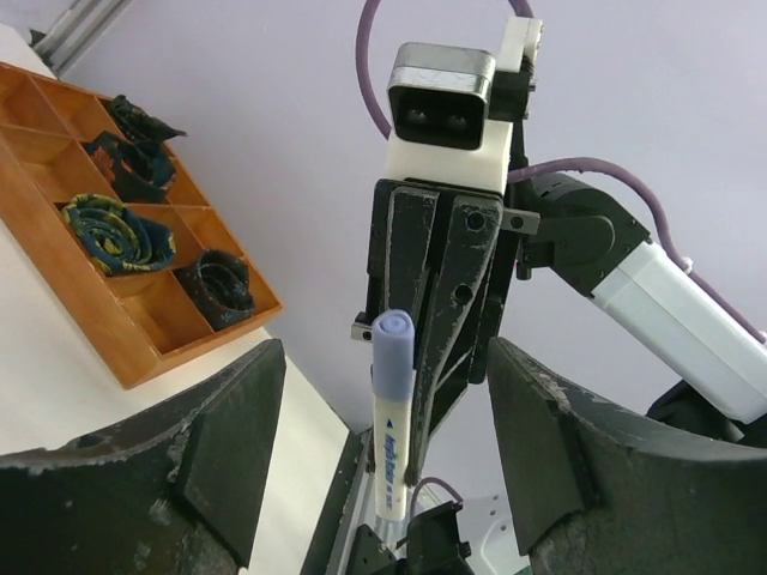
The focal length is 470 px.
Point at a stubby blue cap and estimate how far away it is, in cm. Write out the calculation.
Position in the image: (392, 326)
Endpoints: (373, 356), (412, 356)
Size in pixels = 412 − 373 = 39 px
Actual size ≈ 1.2 cm
Depth = focal length × actual size ÷ size in pixels = 470 × 1.2 ÷ 39 = 14.5 cm
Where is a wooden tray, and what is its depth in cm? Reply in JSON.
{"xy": [43, 104], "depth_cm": 48.1}
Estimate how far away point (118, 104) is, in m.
0.572
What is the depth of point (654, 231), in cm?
64.0
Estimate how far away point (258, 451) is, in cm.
11.7
